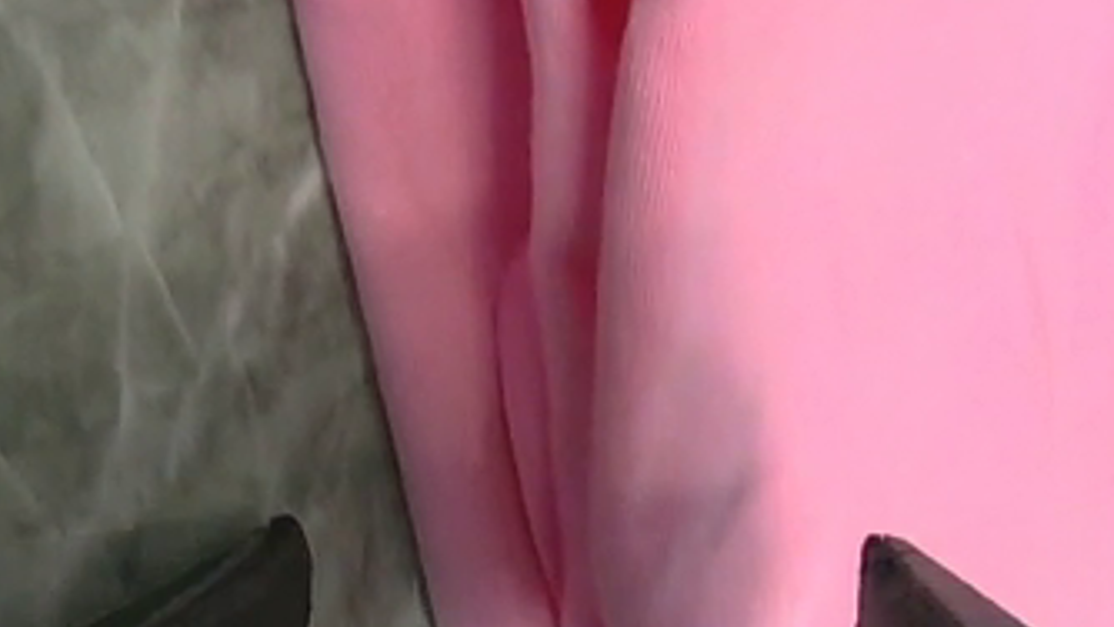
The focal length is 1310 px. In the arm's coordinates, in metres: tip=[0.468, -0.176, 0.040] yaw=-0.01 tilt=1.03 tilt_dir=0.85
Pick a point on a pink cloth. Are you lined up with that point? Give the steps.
Pink cloth: pixel (822, 121)
Going straight down, the gripper lands at: (447, 523)
Offset right in the picture ≈ 0.026 m
Offset up in the picture ≈ 0.050 m
Picture right, in the arm's axes = (cos(yaw), sin(yaw)) = (cos(-0.01), sin(-0.01)) = (1.000, -0.010)
Picture up, in the arm's axes = (-sin(yaw), cos(yaw)) = (0.010, 1.000)
Move = offset right * picture right + offset up * picture up = 0.026 * (1.000, -0.010) + 0.050 * (0.010, 1.000) = (0.026, 0.050) m
Goal = tip + move = (0.468, -0.176) + (0.026, 0.050) = (0.494, -0.126) m
Distance to move = sqrt(0.026^2 + 0.050^2) = 0.056 m
Lined up (within 0.02 m)? 0.056 >= 0.02, so no
